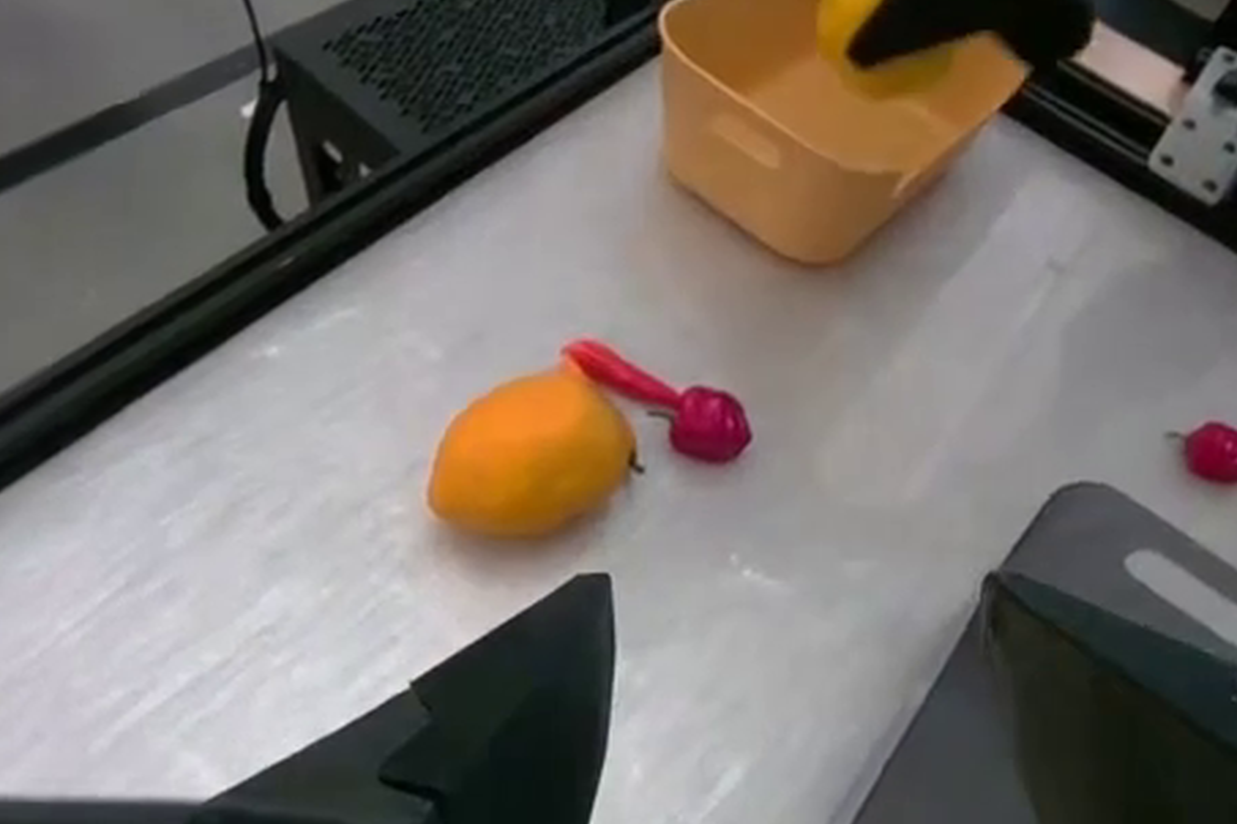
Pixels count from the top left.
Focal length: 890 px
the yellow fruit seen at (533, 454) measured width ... 0.08 meters.
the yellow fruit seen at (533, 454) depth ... 0.32 meters.
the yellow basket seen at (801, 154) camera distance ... 0.40 meters.
